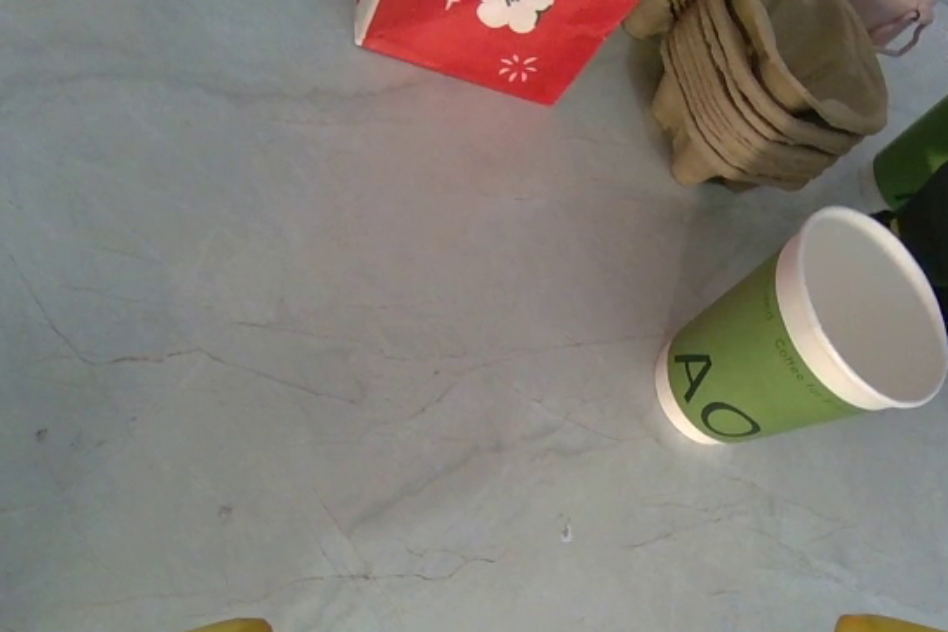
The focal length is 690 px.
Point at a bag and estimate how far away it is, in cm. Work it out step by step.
Pixel: (515, 35)
Edge pixels: (355, 40), (604, 40)
Size in the image = 604 - 355 = 249 px
Actual size: about 12.0 cm
Distance from the camera = focal length * actual size / size in the image = 690 * 12.0 / 249 = 33.3 cm
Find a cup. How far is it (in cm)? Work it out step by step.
Pixel: (752, 363)
Edge pixels: (664, 347), (932, 296)
Size in the image = sqrt((932 - 664)^2 + (347 - 296)^2) = 273 px
Actual size: about 12.0 cm
Distance from the camera = focal length * actual size / size in the image = 690 * 12.0 / 273 = 30.3 cm
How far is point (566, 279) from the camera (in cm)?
34.3
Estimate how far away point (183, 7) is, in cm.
28.9
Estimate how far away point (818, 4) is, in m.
0.383
